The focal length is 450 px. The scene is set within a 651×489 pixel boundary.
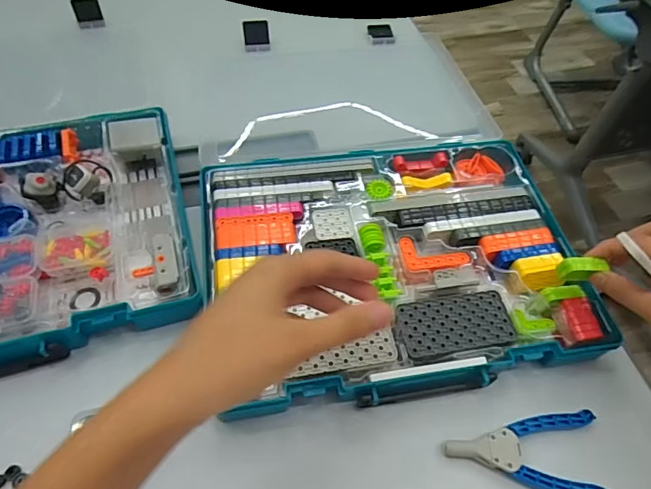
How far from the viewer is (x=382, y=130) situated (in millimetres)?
582

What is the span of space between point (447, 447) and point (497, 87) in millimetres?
1594

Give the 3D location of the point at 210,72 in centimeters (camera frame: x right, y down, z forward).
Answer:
(-16.1, -24.1, 62.9)

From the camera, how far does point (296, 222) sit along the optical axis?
0.453 metres

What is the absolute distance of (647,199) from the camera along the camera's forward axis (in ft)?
4.482

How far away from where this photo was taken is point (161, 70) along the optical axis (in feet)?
2.033

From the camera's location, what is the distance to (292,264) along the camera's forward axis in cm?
25.4

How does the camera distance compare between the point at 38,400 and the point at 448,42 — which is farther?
the point at 448,42

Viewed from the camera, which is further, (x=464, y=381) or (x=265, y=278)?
(x=464, y=381)

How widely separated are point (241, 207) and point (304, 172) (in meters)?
0.082

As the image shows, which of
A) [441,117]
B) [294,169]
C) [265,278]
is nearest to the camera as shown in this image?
[265,278]

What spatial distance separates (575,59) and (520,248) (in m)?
1.626

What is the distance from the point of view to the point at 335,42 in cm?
68.7

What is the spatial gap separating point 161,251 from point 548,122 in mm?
1527

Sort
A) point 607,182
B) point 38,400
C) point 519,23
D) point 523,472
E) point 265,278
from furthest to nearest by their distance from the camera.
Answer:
1. point 519,23
2. point 607,182
3. point 38,400
4. point 523,472
5. point 265,278

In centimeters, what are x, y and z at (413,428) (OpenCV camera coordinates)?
(7.5, 15.6, 38.1)

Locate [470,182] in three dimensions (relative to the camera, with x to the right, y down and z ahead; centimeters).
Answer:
(16.5, -7.1, 50.9)

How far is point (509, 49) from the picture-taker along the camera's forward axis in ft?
5.939

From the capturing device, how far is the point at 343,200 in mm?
473

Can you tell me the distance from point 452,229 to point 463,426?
0.609 ft

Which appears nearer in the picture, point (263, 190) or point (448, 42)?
point (263, 190)

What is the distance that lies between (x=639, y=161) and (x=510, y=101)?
1.511 feet

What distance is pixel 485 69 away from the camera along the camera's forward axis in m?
1.716
